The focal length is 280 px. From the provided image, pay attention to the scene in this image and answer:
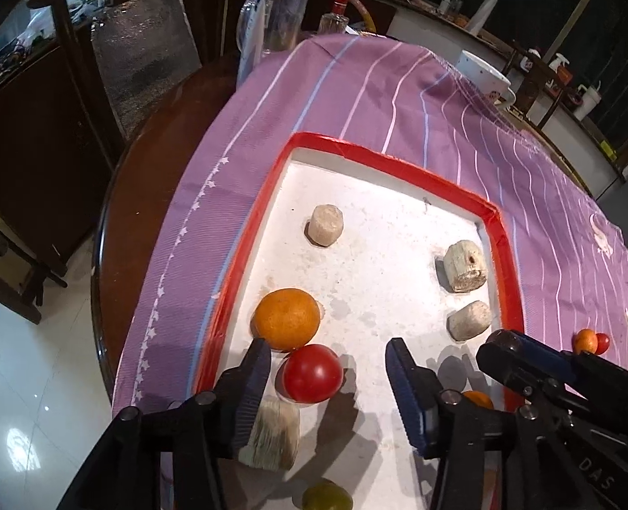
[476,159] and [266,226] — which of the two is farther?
[476,159]

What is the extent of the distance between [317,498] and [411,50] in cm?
45.8

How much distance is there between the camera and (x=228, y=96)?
1.032 feet

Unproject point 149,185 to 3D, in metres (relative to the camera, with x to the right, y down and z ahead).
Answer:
(-0.158, -0.068, 0.223)

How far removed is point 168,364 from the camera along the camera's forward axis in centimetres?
14.4

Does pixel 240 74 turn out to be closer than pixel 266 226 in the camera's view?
No

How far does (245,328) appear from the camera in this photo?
0.501 feet

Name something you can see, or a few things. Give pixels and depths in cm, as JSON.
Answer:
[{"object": "red tomato", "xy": [311, 374], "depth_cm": 12.2}, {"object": "green grape", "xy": [327, 502], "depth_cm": 9.4}, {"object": "bigger orange", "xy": [287, 318], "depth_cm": 13.4}]

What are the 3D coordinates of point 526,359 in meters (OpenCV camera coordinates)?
(0.105, 0.051, 0.099)

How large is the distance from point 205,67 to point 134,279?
0.38 meters

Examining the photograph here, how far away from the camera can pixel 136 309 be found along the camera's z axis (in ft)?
0.53

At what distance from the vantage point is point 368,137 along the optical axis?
23.8 centimetres

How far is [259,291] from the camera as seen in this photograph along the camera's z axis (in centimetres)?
16.6

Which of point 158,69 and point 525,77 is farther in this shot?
point 525,77

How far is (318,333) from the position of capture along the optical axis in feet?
0.52

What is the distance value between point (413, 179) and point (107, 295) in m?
0.27

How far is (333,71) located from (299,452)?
1.078 feet

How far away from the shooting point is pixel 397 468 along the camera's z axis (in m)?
0.12
